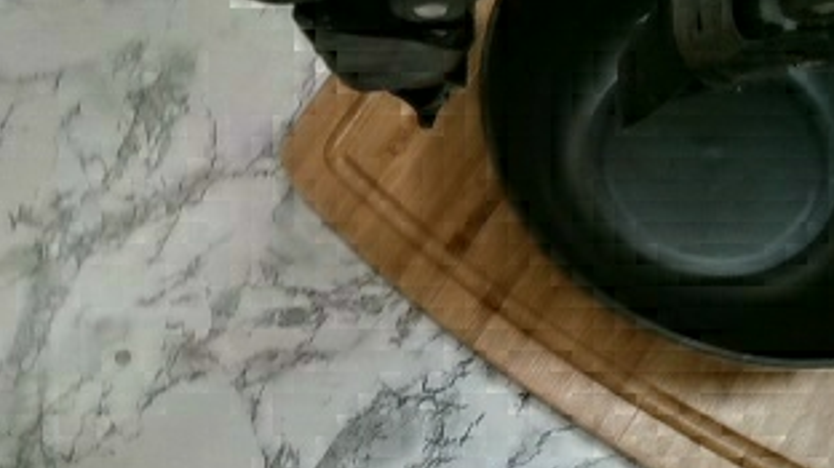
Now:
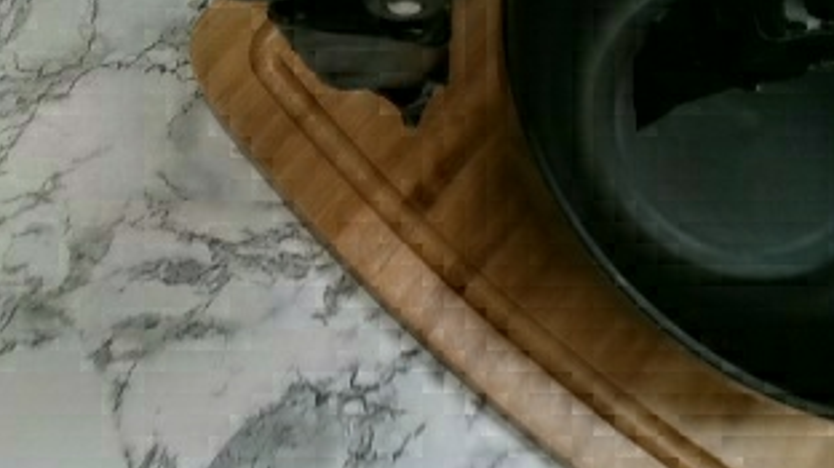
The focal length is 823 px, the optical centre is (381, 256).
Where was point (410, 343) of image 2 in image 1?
[466, 354]
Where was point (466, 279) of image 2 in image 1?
[500, 299]
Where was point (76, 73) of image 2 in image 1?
[205, 184]
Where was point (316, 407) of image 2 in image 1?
[399, 407]
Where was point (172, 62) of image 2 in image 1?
[271, 168]
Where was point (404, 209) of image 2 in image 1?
[448, 253]
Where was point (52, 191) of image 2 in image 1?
[195, 268]
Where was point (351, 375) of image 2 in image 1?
[423, 382]
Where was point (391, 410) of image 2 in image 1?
[456, 405]
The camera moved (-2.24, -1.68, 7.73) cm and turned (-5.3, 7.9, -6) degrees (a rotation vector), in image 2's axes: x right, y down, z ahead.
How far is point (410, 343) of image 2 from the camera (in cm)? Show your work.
In image 1: (466, 354)
Lens distortion: small
Without the rotation = (466, 354) rotated by (5.3, -7.9, 6) degrees = (346, 280)
Parallax in x = 346 - 410 = -64 px
Pixels from centre = 346 - 381 = -35 px
Depth = (focal length · move right - pixels from centre · move ahead) / parallax = (823 · (-2.24) - (-35) · 7.73) / (-64) = (-1843.52 - (-270.55)) / (-64) = -1572.97 / (-64) = 24.6 cm
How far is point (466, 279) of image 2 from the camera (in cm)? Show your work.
In image 1: (500, 299)
Lens distortion: small
Without the rotation = (500, 299) rotated by (5.3, -7.9, 6) degrees = (385, 229)
Parallax in x = 385 - 466 = -81 px
Pixels from centre = 385 - 381 = 4 px
Depth = (focal length · move right - pixels from centre · move ahead) / parallax = (823 · (-2.24) - 4 · 7.73) / (-81) = (-1843.52 - 30.92) / (-81) = -1874.44 / (-81) = 23.1 cm
